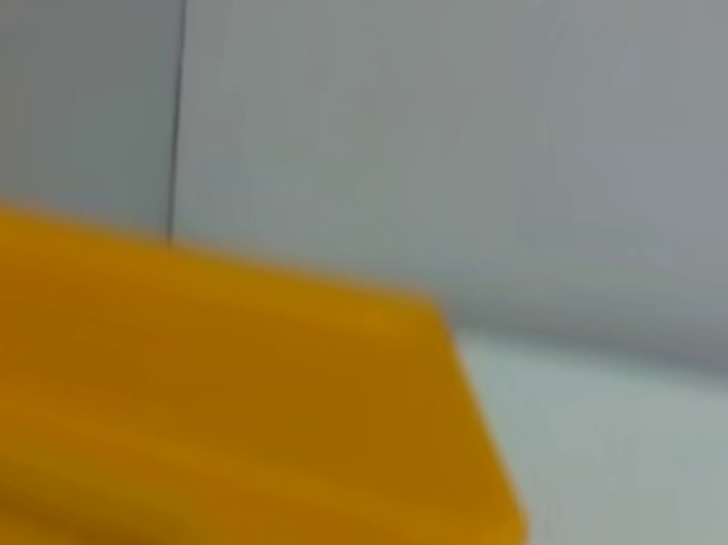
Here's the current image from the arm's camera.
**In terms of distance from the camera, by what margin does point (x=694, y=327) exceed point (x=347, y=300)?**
Around 31.0 centimeters, I think.

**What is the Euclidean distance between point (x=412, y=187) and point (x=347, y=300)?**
32.3 centimeters

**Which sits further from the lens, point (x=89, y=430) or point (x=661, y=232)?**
That would be point (x=661, y=232).

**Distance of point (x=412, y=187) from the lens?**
I'd say 72.8 centimeters.

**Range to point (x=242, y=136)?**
I'd estimate 73.8 centimeters.

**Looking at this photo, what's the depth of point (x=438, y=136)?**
Point (x=438, y=136) sits about 71.9 centimeters away.

